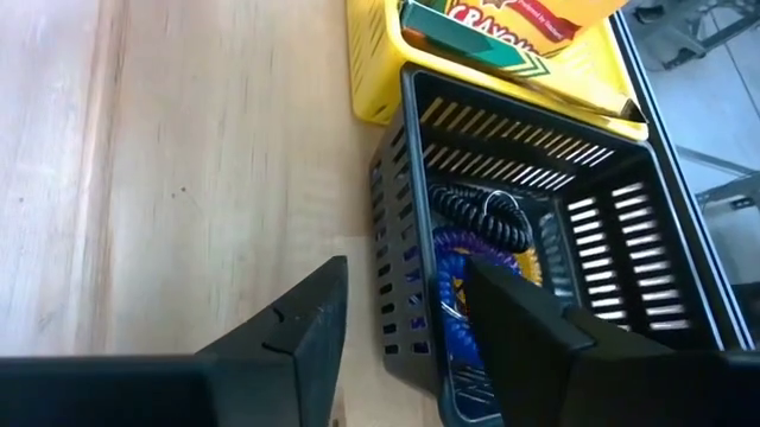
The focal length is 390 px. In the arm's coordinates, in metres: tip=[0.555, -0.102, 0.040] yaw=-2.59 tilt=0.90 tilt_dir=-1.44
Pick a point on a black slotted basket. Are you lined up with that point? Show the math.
Black slotted basket: at (558, 237)
Spot straight below the gripper: (416, 276)
Gap right in the image ≈ 0.132 m
Gap up in the image ≈ 0.052 m
Image right, in the arm's axes = (cos(yaw), sin(yaw)) = (cos(-2.59), sin(-2.59)) = (-0.852, -0.524)
Image up, in the arm's axes = (-sin(yaw), cos(yaw)) = (0.524, -0.852)
Move = gap right × image right + gap up × image up = 0.132 × (-0.852, -0.524) + 0.052 × (0.524, -0.852) = (-0.085, -0.113) m
New position = tip + move = (0.555, -0.102) + (-0.085, -0.113) = (0.470, -0.215) m
Distance to move = √((-0.085)² + (-0.113)²) = 0.141 m
Lined up (within 0.02 m)? 0.141 ≥ 0.02, so no
